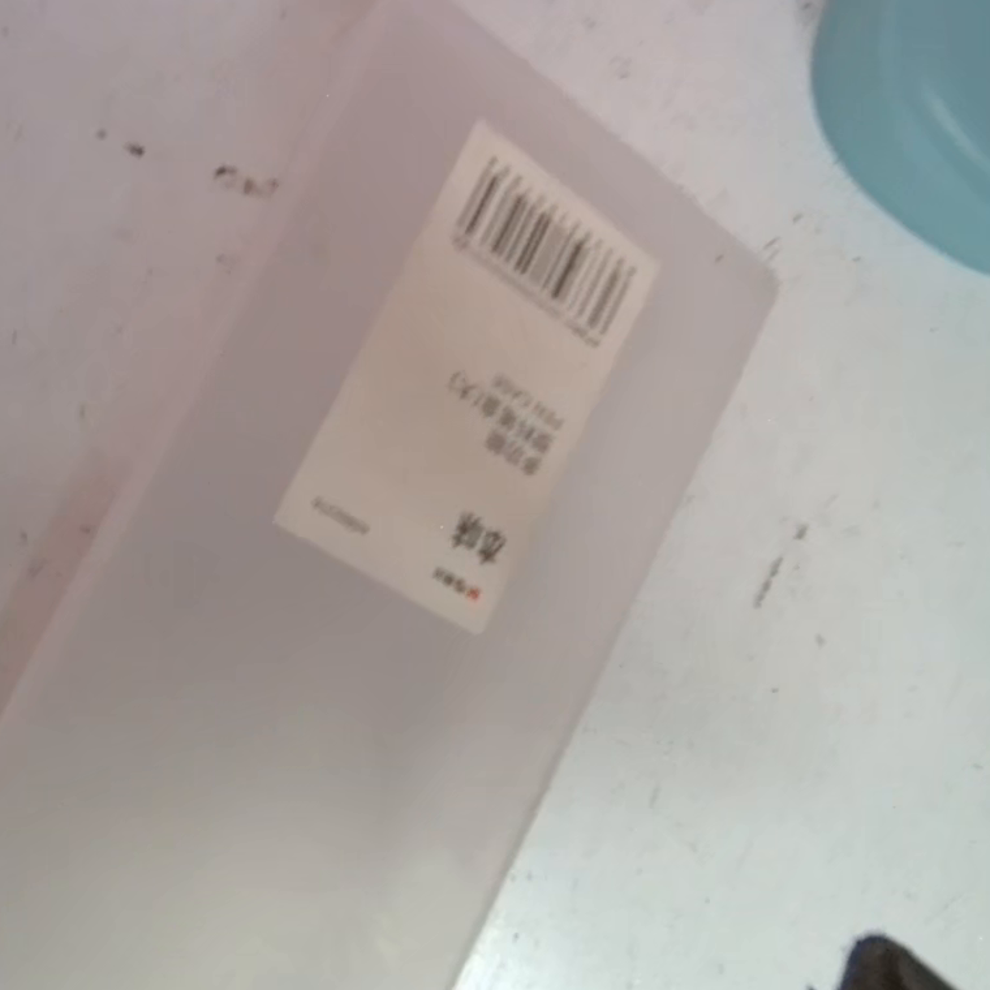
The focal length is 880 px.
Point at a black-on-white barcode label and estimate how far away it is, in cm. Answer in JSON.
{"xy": [485, 361], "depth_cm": 11.5}
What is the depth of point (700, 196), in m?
0.153
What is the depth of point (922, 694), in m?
0.177
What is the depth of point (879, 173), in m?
0.158
